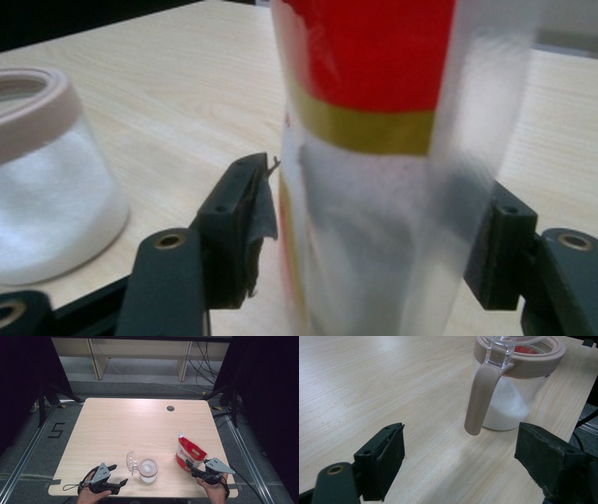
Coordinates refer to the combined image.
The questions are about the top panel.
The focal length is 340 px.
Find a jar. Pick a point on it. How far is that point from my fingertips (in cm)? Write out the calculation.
Where the fingertips would meet: at (344, 180), depth ≈ 11.2 cm
Jar: at (41, 194), depth ≈ 15.9 cm
Forward = object depth - fingertip depth = 15.9 - 11.2 = 4.7 cm
Right of the fingertips ≈ -14.0 cm
Down from the fingertips ≈ 1.0 cm
Straight-line distance = √(forward² + right² + down²) = √(4.7² + (-14.0)² + 1.0²) = 14.8 cm
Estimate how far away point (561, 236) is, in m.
0.067
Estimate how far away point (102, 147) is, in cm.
28.6
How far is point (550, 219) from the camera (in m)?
0.204
